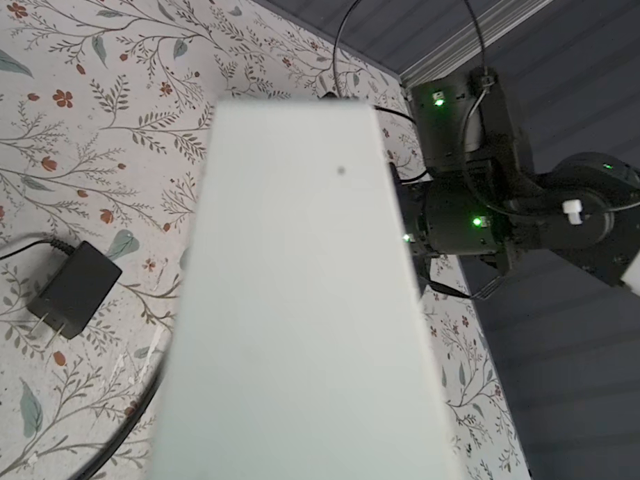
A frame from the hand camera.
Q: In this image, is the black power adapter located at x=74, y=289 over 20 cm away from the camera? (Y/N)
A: Y
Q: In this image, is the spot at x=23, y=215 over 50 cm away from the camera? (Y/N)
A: N
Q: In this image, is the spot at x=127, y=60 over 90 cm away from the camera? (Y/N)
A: N
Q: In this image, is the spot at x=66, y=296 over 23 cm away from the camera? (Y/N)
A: Y
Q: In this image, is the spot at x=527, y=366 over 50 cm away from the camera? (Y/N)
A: Y
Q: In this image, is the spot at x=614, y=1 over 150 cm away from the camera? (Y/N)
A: N
